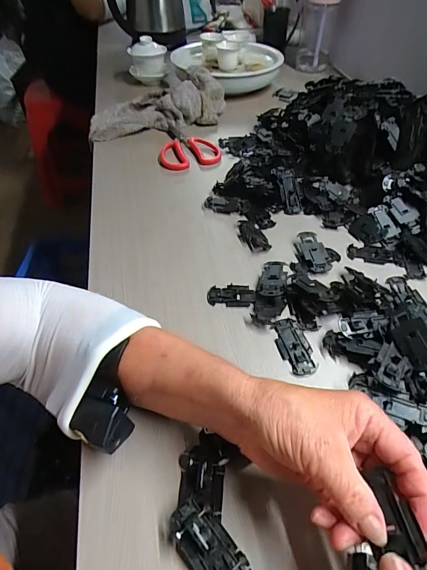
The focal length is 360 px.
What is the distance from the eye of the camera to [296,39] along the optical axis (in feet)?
3.286

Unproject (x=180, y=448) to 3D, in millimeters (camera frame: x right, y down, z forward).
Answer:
(-28, 135, 301)

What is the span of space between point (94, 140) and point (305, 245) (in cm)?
43.8

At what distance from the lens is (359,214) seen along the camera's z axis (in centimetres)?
49.3

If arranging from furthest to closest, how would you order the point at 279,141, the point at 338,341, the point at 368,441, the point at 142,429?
the point at 279,141
the point at 338,341
the point at 142,429
the point at 368,441

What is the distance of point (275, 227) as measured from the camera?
1.619 feet

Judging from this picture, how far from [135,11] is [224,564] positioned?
1228 millimetres

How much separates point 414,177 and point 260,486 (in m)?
0.410

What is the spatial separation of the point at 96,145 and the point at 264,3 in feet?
2.541

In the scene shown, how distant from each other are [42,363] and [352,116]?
0.498m

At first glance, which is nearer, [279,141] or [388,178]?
[388,178]

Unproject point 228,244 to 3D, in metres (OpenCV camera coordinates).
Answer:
(0.019, -0.054, 0.479)

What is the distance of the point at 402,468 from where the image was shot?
0.222m

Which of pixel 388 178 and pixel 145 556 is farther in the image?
pixel 388 178

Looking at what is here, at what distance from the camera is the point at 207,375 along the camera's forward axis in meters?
0.256

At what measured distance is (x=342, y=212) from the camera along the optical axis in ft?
1.660

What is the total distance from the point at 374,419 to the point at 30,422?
2.924 ft

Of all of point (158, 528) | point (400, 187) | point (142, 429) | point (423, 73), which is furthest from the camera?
point (423, 73)

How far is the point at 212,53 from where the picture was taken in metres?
0.761

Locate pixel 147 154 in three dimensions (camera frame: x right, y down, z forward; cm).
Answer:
(-11.3, -22.4, 62.4)

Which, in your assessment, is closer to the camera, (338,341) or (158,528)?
(158,528)

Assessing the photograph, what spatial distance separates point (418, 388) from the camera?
318 mm

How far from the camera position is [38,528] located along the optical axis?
38.9 cm
